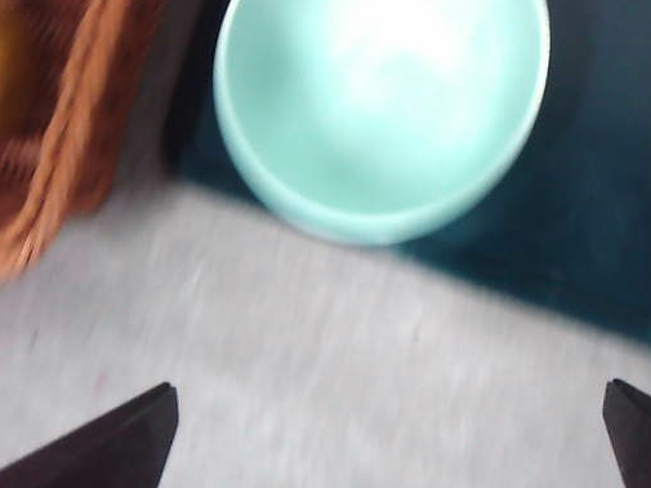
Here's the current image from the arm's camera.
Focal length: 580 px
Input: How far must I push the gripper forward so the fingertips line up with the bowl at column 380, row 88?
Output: 0.160m.
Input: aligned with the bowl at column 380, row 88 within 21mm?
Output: No.
